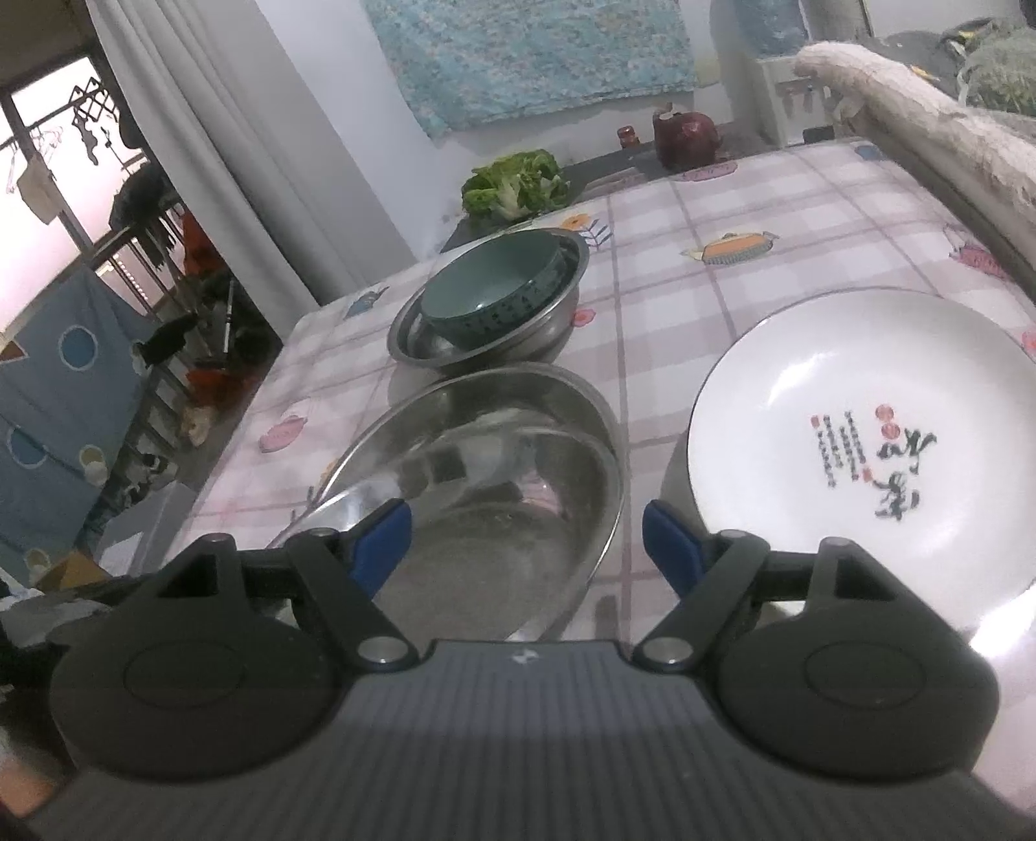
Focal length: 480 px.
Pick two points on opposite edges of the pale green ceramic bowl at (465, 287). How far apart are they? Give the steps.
Actual span ≈ 10.8 cm
Edge pixels: (431, 327), (559, 246)
Span in pixels = √((559 − 431)² + (327 − 246)²) = 151 px
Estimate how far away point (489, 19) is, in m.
1.55
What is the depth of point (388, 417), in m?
0.31
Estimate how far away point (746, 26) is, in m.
1.25
